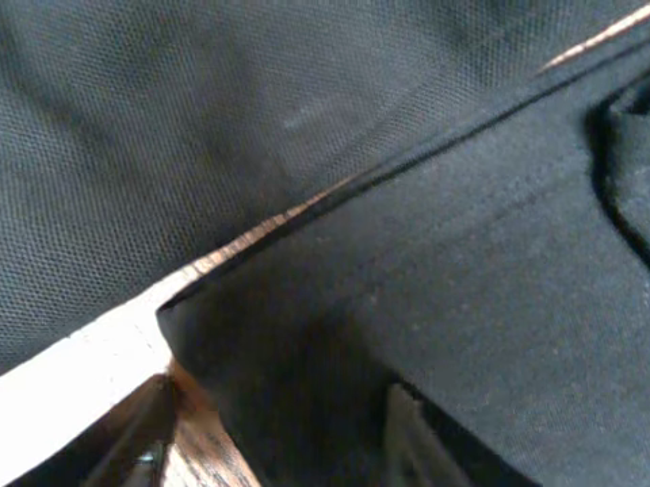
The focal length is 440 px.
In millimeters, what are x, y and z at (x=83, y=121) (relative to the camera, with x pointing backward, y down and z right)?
(-79, -23, -46)

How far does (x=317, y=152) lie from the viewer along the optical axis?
0.296 ft

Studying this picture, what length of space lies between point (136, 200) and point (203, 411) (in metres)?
0.05

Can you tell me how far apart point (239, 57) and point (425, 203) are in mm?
48

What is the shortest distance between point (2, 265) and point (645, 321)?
0.441 feet

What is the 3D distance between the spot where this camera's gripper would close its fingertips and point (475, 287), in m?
0.05

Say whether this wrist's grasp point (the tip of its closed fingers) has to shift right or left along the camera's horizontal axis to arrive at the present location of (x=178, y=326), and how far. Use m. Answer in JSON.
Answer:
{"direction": "left", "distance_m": 0.021}

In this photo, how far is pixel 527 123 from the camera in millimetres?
97

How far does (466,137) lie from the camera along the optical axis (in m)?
0.10

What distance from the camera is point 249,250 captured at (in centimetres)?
9.4

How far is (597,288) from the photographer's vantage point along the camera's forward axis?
0.10 meters

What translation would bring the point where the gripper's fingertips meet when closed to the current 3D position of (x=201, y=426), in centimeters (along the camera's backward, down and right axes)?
(0.0, 0.7, -1.8)

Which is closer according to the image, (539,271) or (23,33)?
(23,33)

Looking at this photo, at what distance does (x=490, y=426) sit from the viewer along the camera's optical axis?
0.10 meters

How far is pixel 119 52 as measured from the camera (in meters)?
0.08

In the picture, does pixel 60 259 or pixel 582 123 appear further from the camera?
pixel 582 123

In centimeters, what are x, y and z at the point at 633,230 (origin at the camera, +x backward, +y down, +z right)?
(-10.1, -0.3, 6.7)

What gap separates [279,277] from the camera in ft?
0.31

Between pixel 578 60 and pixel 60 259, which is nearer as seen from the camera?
pixel 60 259

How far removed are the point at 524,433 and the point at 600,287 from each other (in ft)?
0.12

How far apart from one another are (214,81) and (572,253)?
0.09 meters

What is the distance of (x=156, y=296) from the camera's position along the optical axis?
9.3cm

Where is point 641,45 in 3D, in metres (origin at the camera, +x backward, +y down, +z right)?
(-0.099, -0.042, 0.066)
